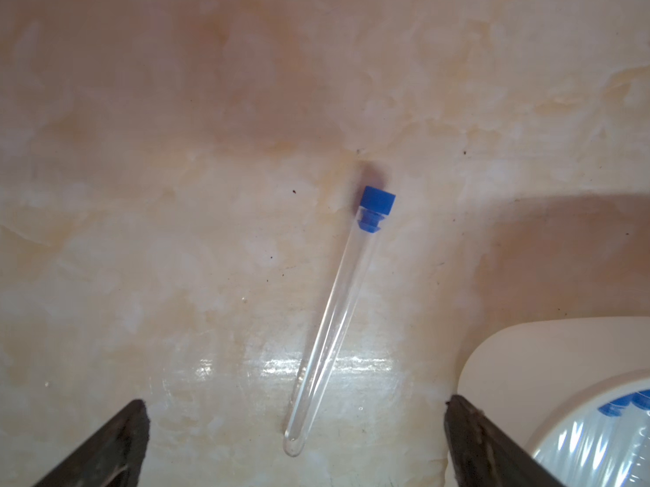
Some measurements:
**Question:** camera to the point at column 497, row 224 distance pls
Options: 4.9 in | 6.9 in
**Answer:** 6.9 in

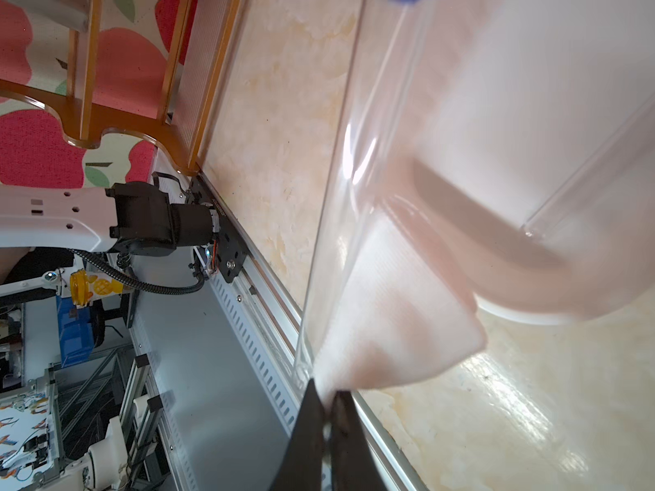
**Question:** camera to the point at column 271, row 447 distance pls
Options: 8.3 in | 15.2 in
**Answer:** 15.2 in

